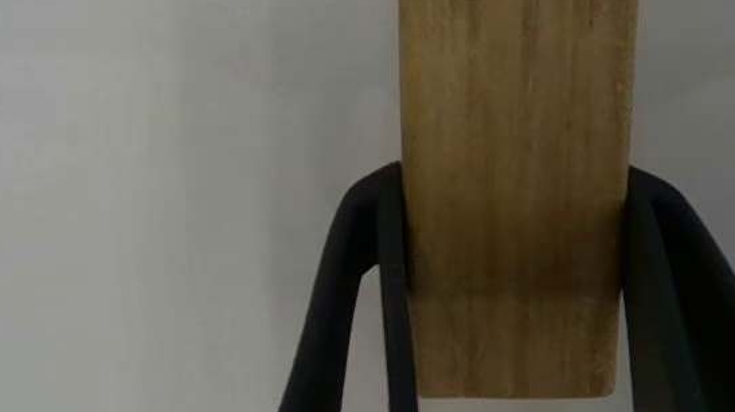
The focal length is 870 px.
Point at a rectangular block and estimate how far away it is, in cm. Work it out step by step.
Position in the image: (517, 22)
Edge pixels: (403, 175), (626, 175)
Apparent size = 626 − 403 = 223 px
Actual size ≈ 2.7 cm
Distance = focal length × actual size / apparent size = 870 × 2.7 / 223 = 10.5 cm
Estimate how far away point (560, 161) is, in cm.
10.5
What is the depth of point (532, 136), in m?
0.104
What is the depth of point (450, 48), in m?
0.101
